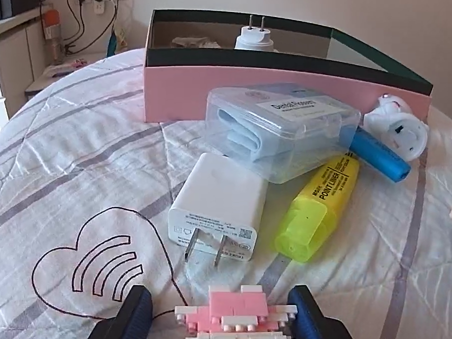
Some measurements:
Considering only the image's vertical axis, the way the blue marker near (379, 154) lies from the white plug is down.
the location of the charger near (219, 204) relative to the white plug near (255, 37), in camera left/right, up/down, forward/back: 3.7 centimetres left, 17.3 centimetres down and 13.7 centimetres back
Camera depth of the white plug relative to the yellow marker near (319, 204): farther.
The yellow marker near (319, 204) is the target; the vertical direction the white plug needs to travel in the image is down.
